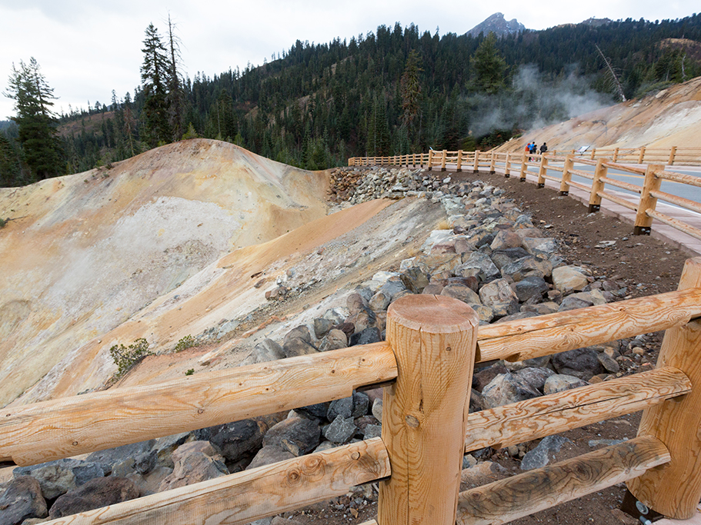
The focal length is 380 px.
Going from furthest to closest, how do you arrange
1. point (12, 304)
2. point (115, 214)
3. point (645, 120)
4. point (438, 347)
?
point (645, 120), point (115, 214), point (12, 304), point (438, 347)

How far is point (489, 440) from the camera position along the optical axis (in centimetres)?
168

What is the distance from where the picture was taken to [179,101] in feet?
131

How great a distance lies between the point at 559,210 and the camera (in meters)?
10.2

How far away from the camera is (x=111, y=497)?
296cm

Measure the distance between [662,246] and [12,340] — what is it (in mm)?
25698

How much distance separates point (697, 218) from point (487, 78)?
228 ft

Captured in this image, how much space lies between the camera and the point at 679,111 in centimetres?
3631

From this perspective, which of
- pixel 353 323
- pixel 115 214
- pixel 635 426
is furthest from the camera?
pixel 115 214

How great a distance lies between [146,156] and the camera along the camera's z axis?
3089 centimetres

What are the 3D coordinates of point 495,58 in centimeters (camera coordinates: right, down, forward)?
(2480, -3510, 6567)

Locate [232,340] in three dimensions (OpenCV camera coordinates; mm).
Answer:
(-2779, 1853, 9063)

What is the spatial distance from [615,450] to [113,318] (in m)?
21.1

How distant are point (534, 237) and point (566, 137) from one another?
5008 centimetres

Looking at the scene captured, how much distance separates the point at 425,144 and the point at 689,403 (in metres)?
73.5

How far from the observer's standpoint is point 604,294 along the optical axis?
5056mm

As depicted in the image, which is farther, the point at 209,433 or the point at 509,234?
the point at 509,234

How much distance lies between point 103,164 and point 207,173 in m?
10.7

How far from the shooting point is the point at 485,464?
299cm

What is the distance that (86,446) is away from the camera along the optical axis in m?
1.16

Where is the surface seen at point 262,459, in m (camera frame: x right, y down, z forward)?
(-0.76, 1.71, 3.32)

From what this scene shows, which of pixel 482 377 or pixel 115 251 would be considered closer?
pixel 482 377

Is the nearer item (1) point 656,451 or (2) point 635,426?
(1) point 656,451
